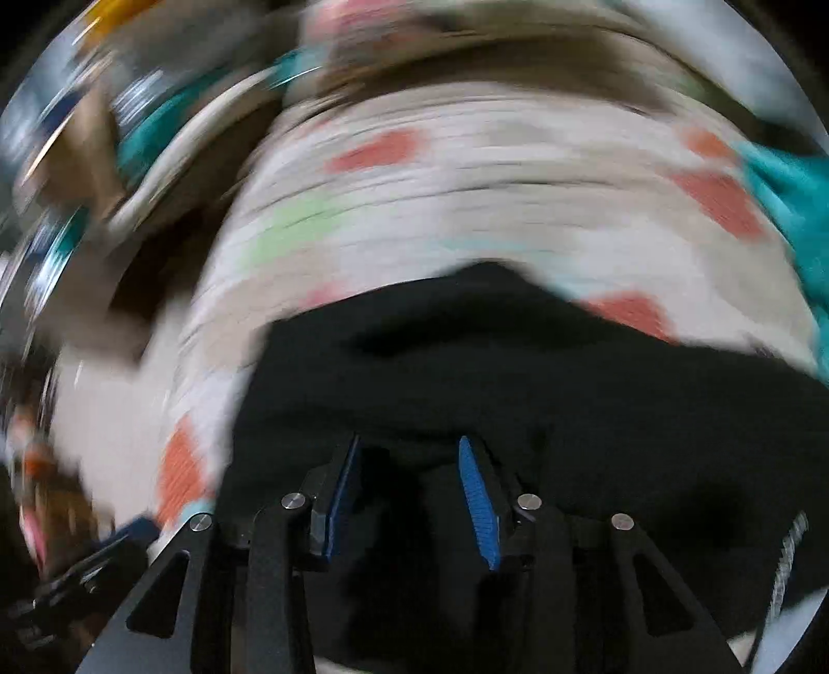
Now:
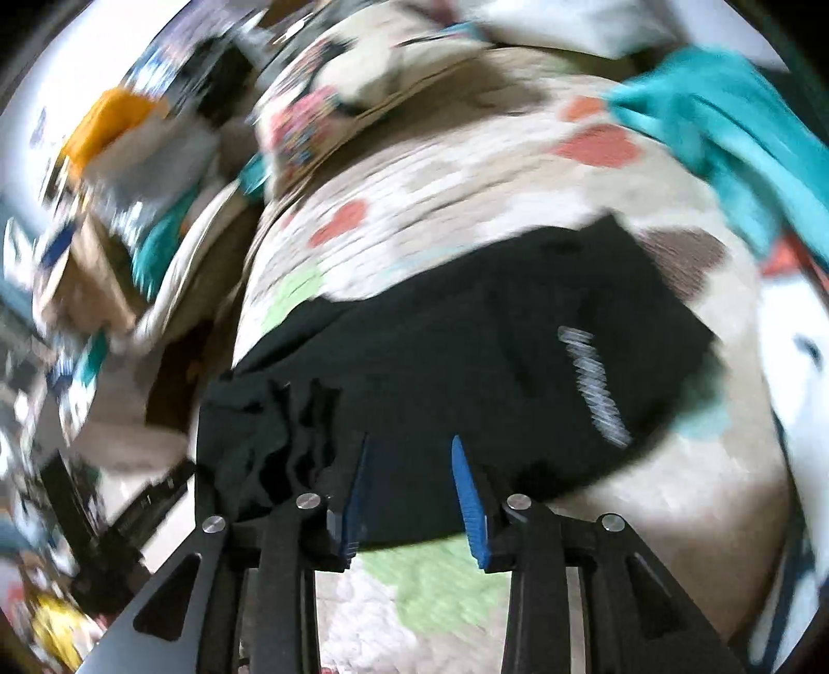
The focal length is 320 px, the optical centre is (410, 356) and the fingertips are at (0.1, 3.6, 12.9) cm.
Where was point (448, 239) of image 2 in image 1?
[525, 232]
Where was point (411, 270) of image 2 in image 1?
[464, 257]
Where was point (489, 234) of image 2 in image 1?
[582, 249]
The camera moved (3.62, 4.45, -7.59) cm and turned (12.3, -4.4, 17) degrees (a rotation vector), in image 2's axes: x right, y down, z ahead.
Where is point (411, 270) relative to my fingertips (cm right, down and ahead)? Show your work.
Match in image 1: (464, 257)
Lens distortion: small
Without the rotation = (464, 257) rotated by (-12.3, 4.4, -17) degrees = (466, 313)
Shift in x = 466 - 411 = 55 px
Pixels from centre = 466 - 410 = 56 px
Depth = (focal length * move right - pixels from centre * move ahead) / shift = (320 * 3.62 - 56 * (-7.59)) / 55 = (1158.4 - (-425.04)) / 55 = 1583.44 / 55 = 28.8 cm
Right of the camera: about 0.1 cm
Down from the camera: about -7.9 cm
From the fingertips = (right, down, depth) - fingertips = (0.1, -7.9, 28.8) - (0.1, 3.6, 12.9) = (0.0, -11.5, 15.9) cm
Is that point where the fingertips would close? no
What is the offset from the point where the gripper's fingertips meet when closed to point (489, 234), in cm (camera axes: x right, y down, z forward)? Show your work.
Match in image 1: (582, 249)
Lens distortion: too large to triangulate
Depth: about 26.0 cm
Right of the camera: about 6.9 cm
Down from the camera: about -10.7 cm
From the fingertips = (right, down, depth) - fingertips = (6.9, -10.7, 26.0) - (0.1, 3.6, 12.9) = (6.8, -14.3, 13.1) cm
Is that point where the fingertips would close? no
